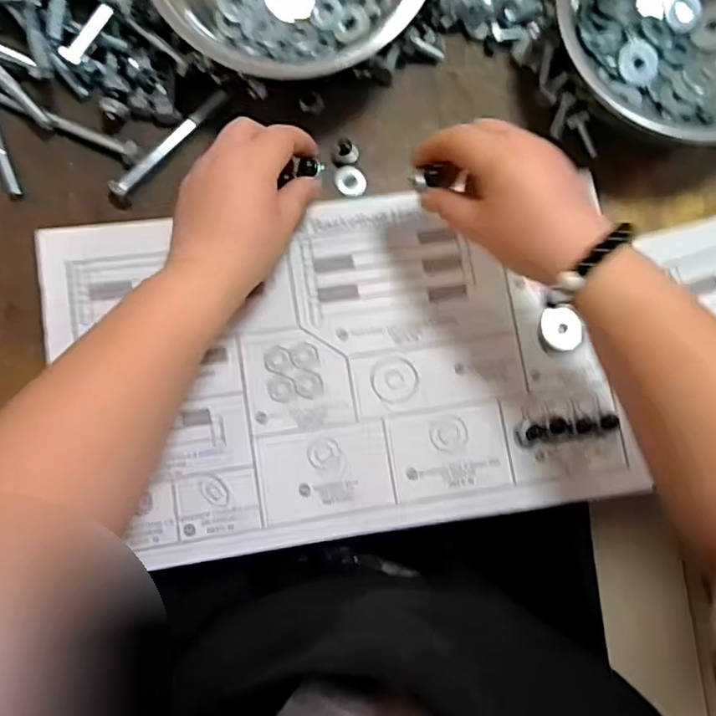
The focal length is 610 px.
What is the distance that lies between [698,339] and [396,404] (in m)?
0.186

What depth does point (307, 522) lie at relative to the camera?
393mm

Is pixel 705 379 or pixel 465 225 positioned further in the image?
pixel 465 225

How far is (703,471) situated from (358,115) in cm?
32.4

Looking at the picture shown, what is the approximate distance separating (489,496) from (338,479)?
0.101 metres

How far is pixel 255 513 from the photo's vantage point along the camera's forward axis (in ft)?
1.284

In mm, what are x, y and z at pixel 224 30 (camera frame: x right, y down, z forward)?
(-91, -224, 418)

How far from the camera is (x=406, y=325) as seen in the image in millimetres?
417

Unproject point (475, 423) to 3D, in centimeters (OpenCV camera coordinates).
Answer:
(7.9, 4.4, 41.0)

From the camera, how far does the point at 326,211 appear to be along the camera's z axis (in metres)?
0.430

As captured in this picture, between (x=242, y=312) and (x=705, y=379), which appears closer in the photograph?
(x=705, y=379)

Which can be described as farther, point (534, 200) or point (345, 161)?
point (345, 161)

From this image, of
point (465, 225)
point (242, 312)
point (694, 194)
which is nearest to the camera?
point (465, 225)

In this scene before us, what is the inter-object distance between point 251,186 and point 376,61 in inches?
6.50

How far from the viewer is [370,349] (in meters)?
0.415

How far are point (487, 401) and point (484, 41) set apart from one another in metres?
0.269

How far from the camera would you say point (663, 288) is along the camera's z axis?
29.3 centimetres

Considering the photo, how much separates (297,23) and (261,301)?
195 mm

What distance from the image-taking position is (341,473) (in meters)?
0.401

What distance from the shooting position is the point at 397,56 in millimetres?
442

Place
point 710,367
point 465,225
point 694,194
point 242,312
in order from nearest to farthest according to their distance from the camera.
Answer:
point 710,367 < point 465,225 < point 242,312 < point 694,194

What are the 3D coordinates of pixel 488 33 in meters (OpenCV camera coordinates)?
(0.096, -0.240, 0.453)

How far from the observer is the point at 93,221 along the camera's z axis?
16.48 inches
